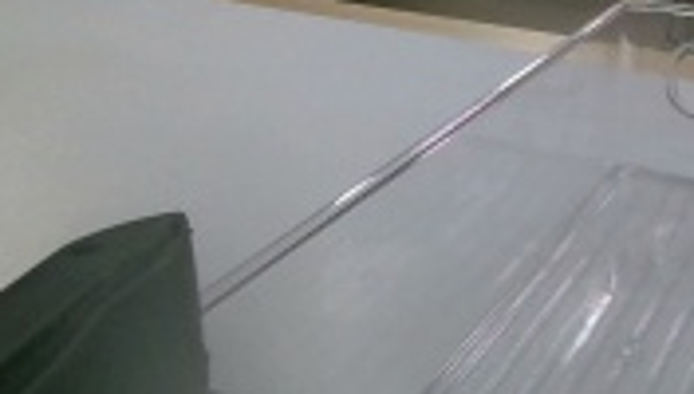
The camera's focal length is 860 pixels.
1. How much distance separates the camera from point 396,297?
22.7 centimetres.
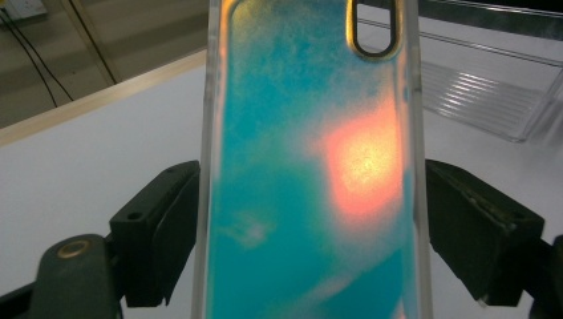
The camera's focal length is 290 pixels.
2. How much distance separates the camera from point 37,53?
110.8 centimetres.
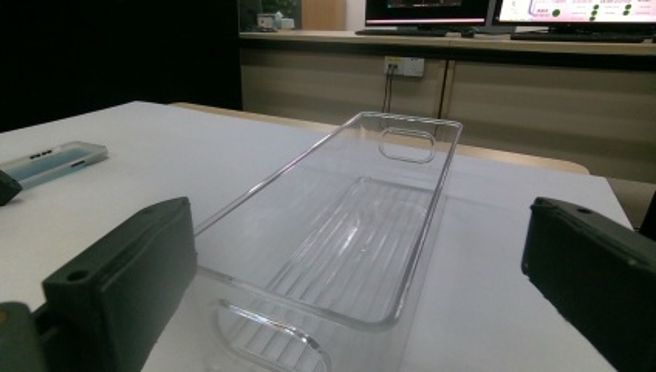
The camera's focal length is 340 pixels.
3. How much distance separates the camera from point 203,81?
137.8 centimetres.
